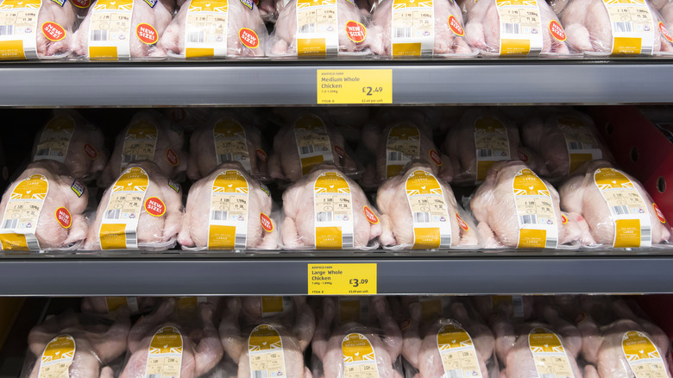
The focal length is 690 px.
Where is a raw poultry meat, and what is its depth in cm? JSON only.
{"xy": [327, 217], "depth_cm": 125.8}
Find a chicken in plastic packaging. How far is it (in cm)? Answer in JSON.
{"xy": [522, 211], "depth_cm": 127.0}
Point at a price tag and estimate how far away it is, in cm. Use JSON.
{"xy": [355, 86], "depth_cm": 114.1}
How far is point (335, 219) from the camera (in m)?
1.255
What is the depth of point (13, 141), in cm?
154.0
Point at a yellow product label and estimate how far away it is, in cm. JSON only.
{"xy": [123, 211], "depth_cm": 126.1}
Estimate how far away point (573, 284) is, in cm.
122.6
